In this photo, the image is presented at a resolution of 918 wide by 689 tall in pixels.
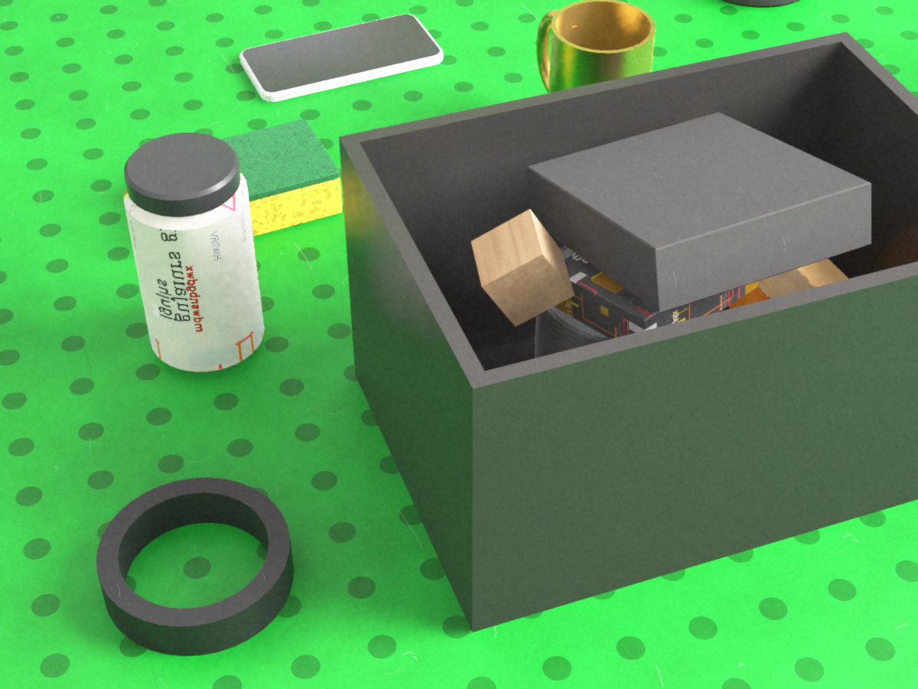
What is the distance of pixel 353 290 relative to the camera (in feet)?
2.785

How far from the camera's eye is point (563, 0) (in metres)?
1.225

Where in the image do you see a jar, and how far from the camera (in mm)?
(194, 251), 837 mm

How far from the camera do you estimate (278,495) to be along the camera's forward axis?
2.732 feet

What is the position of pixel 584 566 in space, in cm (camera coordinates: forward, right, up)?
(76.1, 6.2, -11.1)

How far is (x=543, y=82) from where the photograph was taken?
108.1 cm

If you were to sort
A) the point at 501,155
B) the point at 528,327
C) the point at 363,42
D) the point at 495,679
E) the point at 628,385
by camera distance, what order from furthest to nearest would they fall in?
the point at 363,42, the point at 528,327, the point at 501,155, the point at 495,679, the point at 628,385

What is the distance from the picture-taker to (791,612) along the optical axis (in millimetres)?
773

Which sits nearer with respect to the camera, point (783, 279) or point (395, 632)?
point (395, 632)

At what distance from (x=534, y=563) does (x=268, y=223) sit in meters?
0.352

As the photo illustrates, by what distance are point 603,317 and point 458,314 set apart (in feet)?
0.472

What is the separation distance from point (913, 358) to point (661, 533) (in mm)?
151

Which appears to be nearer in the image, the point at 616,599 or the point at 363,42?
the point at 616,599

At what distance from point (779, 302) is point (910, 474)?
17.6cm

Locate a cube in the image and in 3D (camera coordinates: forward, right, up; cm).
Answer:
[522, 268], at (74.4, 3.1, 3.7)

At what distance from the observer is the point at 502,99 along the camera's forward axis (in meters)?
1.120

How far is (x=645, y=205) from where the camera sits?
73.8 centimetres

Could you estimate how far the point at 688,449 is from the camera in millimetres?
729

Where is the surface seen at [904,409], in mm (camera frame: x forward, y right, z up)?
(770, 225, -33)
